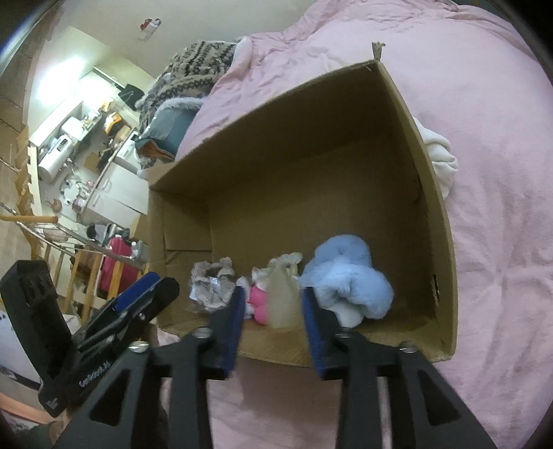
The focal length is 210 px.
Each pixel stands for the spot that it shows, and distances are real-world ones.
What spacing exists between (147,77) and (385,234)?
3881 millimetres

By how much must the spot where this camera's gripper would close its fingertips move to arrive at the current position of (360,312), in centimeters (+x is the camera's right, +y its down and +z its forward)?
(6.4, 1.9, 1.6)

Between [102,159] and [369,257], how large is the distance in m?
3.244

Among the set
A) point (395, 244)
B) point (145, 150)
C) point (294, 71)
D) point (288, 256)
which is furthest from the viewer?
point (294, 71)

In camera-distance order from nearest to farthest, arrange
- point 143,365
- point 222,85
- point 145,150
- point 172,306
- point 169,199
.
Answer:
1. point 143,365
2. point 172,306
3. point 169,199
4. point 145,150
5. point 222,85

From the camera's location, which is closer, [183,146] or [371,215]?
[371,215]

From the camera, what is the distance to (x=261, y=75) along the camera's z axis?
2.153 feet

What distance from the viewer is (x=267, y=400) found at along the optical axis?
18.5cm

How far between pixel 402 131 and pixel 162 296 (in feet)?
0.690

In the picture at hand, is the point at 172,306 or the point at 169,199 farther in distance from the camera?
the point at 169,199

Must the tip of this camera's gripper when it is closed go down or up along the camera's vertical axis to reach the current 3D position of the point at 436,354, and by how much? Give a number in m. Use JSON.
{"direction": "down", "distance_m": 0.024}

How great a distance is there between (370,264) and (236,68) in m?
0.890

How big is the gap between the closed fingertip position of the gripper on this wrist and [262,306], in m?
0.086

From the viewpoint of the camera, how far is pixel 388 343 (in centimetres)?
10.9

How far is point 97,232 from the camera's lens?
188.4 centimetres

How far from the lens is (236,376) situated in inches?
8.73

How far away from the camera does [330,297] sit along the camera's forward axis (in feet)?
0.488

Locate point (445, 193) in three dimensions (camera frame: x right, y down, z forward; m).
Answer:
(0.170, -0.046, 0.159)

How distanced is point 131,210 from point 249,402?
269.1 cm

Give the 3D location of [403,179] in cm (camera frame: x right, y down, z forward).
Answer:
(12.1, -5.6, 16.7)

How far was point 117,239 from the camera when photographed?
1.667 metres

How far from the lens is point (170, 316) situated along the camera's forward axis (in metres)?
0.230

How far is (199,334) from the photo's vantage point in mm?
76

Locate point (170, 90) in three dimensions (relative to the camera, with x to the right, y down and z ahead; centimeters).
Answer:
(-34.8, -49.8, 51.9)

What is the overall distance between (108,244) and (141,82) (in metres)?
2.524

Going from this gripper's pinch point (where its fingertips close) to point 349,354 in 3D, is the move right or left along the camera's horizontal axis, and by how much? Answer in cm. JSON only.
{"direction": "right", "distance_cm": 2.6}
